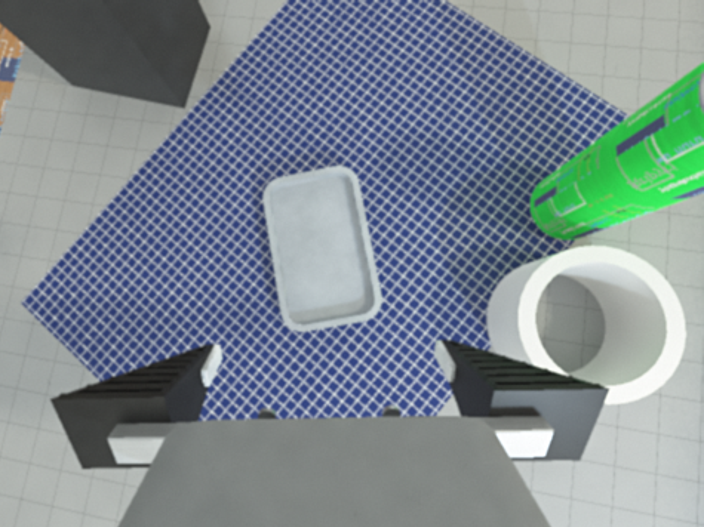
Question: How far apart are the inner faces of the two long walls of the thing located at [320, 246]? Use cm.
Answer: 7

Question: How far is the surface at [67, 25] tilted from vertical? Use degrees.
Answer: 0

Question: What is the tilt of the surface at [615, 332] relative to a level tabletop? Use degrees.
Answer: 90

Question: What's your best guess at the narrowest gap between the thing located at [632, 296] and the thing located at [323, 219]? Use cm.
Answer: 8

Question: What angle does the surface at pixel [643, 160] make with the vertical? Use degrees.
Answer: 0

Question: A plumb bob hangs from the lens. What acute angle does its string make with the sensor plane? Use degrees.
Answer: 80

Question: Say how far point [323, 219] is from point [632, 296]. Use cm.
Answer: 22

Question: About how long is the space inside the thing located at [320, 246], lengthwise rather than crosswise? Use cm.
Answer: 11

